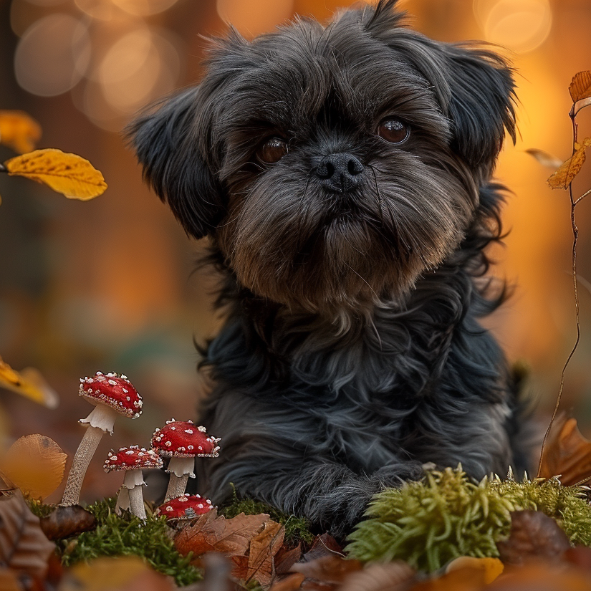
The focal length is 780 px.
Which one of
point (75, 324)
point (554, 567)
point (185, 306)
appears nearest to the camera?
point (554, 567)

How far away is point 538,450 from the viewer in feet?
13.4

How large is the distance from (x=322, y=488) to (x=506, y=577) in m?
1.12

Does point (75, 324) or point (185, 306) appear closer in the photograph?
point (75, 324)

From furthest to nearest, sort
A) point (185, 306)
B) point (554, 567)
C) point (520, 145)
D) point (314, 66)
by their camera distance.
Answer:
point (185, 306)
point (520, 145)
point (314, 66)
point (554, 567)

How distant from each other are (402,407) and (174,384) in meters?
5.86

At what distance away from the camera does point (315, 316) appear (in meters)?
3.30

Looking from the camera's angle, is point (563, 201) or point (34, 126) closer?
point (34, 126)

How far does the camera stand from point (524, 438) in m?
3.93

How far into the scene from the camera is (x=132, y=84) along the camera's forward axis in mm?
14906

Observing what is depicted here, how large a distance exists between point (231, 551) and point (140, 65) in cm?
1369

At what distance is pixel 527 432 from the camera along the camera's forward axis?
3991 mm

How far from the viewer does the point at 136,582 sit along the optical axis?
1.56m

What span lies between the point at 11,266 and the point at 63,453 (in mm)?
7325

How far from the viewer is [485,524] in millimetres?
2095

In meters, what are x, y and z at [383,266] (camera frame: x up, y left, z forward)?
(0.11, -0.34, 3.01)

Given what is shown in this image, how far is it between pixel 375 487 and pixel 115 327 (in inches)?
303

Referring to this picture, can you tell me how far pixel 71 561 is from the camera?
218 centimetres

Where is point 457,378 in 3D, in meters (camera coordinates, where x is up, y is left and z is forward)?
(-0.34, -0.66, 3.18)

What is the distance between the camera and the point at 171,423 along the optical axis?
8.05ft

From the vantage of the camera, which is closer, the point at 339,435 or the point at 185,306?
the point at 339,435

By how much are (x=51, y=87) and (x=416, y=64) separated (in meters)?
10.8

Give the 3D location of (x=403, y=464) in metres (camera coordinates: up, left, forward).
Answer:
(-0.62, -0.40, 2.88)
